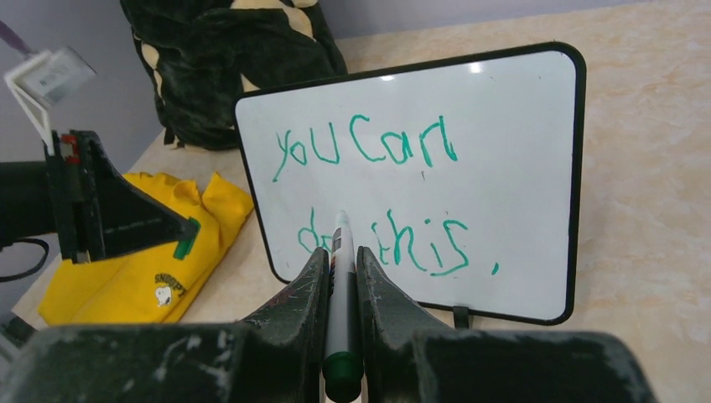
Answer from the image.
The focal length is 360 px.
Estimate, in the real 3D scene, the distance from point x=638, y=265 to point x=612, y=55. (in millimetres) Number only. 298
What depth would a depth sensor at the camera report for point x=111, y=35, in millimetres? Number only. 714
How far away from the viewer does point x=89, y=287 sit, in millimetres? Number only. 511
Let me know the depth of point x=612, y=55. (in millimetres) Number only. 463
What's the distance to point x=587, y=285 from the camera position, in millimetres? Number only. 321
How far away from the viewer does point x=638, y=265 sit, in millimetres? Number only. 315
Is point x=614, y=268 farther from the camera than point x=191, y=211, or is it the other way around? point x=191, y=211
